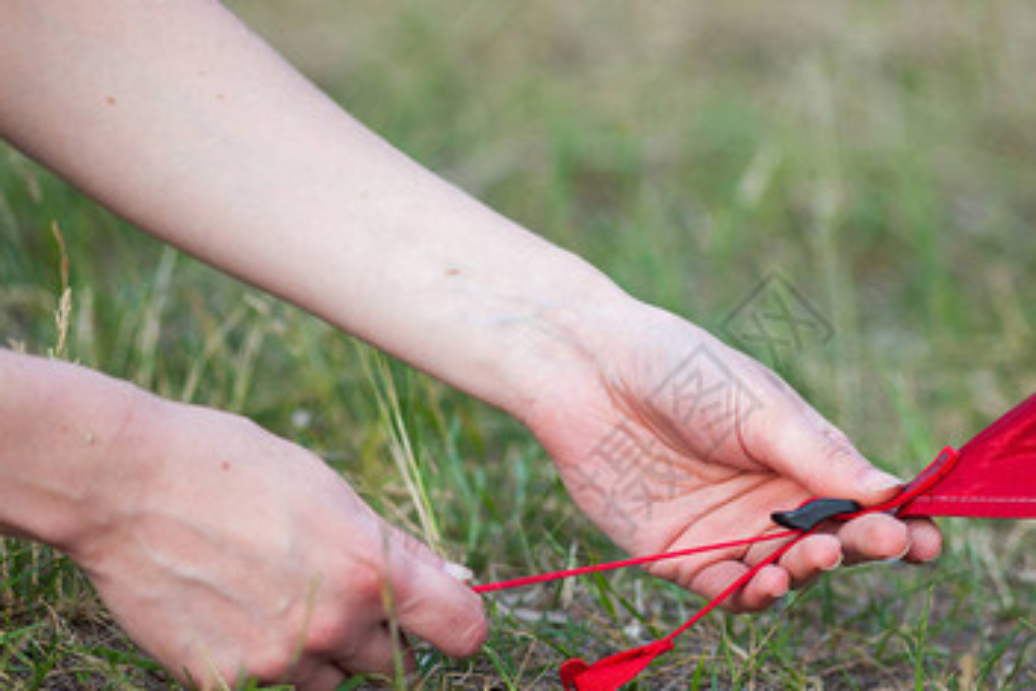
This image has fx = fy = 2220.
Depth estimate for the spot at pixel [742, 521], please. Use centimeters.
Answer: 87.9
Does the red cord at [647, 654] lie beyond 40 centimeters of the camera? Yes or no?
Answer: yes
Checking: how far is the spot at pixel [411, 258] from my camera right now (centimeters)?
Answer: 88.5
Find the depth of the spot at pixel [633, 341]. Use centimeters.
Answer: 88.0
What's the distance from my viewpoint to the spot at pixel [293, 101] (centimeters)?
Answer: 88.5
